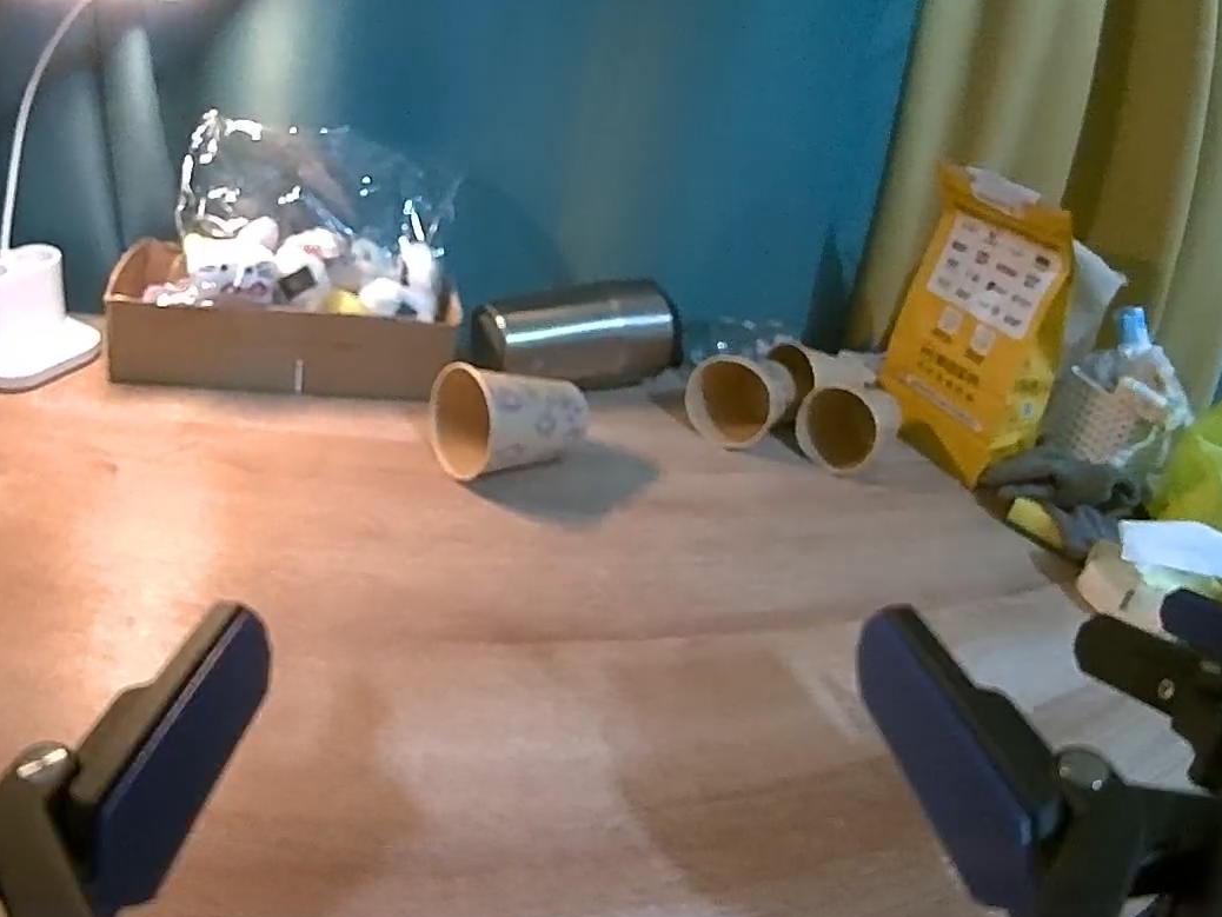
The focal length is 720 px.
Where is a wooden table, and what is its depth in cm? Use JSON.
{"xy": [446, 712], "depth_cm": 28.8}
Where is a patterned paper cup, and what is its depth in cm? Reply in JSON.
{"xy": [507, 424], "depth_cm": 42.5}
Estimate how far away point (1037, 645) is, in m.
0.39
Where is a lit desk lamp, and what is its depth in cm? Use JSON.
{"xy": [28, 288], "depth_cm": 42.2}
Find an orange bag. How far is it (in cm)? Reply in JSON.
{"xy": [988, 324], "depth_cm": 54.6}
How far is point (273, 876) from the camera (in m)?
0.20
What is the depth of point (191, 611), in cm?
29.9
